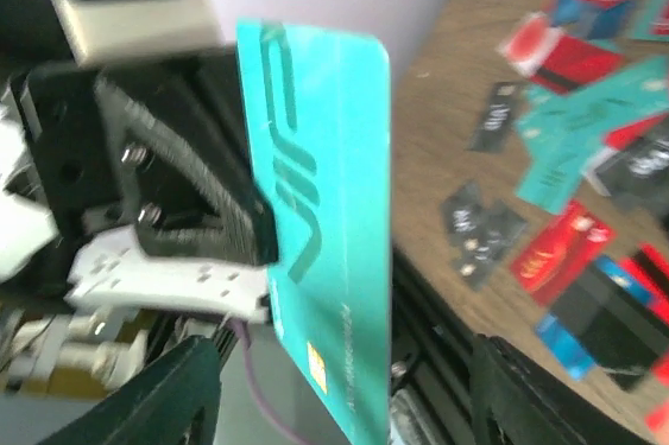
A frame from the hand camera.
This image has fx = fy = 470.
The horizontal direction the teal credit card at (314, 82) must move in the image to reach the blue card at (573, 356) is right.
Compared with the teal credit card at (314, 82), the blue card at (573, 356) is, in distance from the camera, farther.
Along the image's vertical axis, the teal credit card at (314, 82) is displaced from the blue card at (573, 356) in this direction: up.
